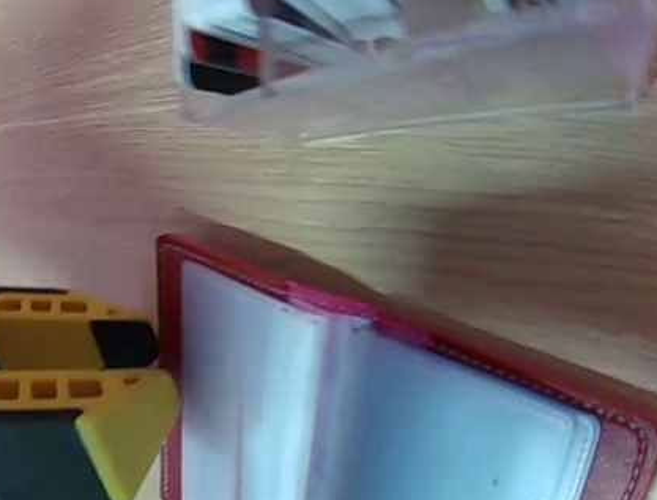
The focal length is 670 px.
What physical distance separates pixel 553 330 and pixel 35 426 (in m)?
0.125

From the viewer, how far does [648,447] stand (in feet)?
0.363

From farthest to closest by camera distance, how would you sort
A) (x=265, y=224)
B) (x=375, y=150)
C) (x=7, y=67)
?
(x=7, y=67)
(x=265, y=224)
(x=375, y=150)

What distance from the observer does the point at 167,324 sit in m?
0.210

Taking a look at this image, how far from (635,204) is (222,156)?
0.121 meters

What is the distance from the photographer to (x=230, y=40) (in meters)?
0.104

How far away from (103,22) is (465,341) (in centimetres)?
18.6

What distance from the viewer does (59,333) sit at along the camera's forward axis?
20.7cm

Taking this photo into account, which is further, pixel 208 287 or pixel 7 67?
pixel 7 67

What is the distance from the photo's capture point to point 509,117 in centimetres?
12.8

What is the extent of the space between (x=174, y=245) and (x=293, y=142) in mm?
62

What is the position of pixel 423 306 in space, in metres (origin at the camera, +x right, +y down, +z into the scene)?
(0.021, 0.013, 0.148)

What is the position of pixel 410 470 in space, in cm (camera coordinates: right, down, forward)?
(2.0, 5.0, 14.5)

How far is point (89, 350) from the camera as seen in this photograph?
21.3cm

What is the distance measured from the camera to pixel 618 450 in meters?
0.114

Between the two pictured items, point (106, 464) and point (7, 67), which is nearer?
point (106, 464)

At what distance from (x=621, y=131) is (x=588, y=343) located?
4.0 centimetres

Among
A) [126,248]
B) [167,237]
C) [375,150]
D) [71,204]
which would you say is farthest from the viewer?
[71,204]

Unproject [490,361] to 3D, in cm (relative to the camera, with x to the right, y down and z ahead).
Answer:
(3.5, 2.3, 13.7)

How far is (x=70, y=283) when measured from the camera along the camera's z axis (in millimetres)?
281

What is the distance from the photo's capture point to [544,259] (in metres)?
0.126

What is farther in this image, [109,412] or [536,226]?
[109,412]

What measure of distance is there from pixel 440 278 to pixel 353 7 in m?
0.072
